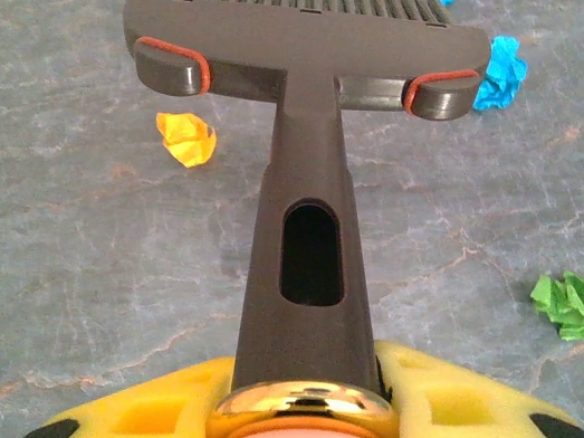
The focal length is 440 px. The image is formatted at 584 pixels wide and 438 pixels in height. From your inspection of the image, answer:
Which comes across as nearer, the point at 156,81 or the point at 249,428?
the point at 249,428

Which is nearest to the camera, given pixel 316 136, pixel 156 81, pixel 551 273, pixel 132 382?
pixel 316 136

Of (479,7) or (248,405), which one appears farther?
(479,7)

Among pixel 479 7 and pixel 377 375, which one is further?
pixel 479 7

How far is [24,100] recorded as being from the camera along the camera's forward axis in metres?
0.347

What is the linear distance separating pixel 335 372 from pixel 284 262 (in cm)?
2.5

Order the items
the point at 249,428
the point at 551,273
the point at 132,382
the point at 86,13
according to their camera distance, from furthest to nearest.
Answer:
the point at 86,13 > the point at 551,273 > the point at 132,382 > the point at 249,428

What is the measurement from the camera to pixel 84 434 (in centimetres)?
6.2

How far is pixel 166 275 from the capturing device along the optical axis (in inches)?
12.46

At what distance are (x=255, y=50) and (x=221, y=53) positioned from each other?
0.011 m

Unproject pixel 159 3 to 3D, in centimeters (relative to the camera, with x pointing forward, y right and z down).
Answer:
(15.7, -4.8, -7.8)

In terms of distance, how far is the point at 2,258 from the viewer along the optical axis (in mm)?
312

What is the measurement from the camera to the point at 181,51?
0.143 metres

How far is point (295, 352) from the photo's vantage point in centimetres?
6.8

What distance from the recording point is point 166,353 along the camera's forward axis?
0.990ft

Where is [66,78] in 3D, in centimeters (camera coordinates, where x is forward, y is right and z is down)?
(35.5, -18.4, -11.5)

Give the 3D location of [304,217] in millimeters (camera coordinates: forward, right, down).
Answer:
(92, 3, 0)

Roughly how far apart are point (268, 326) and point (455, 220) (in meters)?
0.303

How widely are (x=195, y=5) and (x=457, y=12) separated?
333mm

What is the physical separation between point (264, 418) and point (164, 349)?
0.262m

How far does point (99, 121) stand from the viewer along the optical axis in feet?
1.138

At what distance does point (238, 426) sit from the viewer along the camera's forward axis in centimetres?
6.2

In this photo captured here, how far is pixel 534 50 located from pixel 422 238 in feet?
0.725
